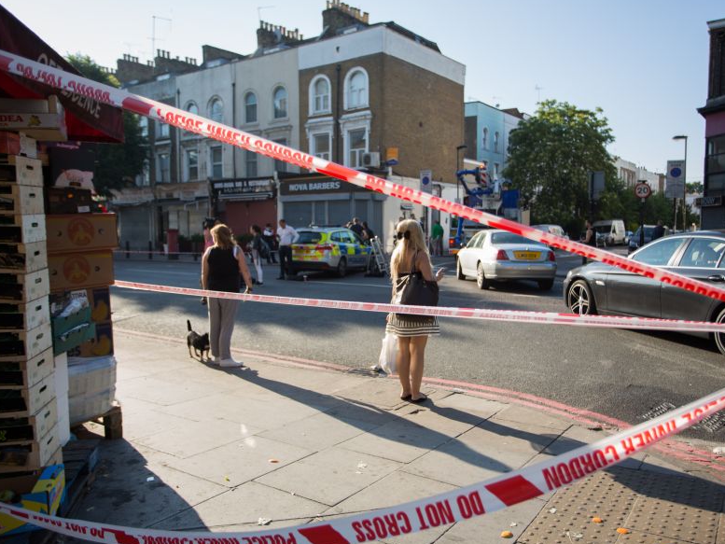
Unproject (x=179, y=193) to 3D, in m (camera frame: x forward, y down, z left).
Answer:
(37.84, -5.12, 11.93)

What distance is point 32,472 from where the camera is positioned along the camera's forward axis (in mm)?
3006

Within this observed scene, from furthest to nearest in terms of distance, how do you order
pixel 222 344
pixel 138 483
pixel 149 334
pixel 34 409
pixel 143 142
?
pixel 143 142 → pixel 149 334 → pixel 222 344 → pixel 138 483 → pixel 34 409

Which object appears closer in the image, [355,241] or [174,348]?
[174,348]

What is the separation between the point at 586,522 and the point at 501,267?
10.4 meters

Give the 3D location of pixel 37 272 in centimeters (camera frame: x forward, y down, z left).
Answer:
(307, 0, 171)

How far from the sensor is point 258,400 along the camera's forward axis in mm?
5619

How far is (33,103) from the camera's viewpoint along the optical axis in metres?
2.95

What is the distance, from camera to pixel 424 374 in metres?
6.78

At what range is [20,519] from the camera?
2.52 meters

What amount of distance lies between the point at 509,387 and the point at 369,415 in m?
1.81

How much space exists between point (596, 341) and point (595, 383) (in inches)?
83.1

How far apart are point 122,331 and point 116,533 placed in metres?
7.82

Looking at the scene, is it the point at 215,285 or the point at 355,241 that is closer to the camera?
the point at 215,285

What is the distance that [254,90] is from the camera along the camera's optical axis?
1337 inches

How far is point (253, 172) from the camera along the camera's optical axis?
34424 millimetres

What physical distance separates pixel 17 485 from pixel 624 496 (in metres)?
3.44

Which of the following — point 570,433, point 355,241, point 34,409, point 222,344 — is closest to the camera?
point 34,409

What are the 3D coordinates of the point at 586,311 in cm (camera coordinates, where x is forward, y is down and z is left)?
(900, 62, -355)

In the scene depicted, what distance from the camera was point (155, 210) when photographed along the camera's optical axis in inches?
1563

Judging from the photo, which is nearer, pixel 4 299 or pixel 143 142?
pixel 4 299

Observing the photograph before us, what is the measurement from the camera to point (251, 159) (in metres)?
34.3

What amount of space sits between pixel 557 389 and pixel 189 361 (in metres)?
4.48
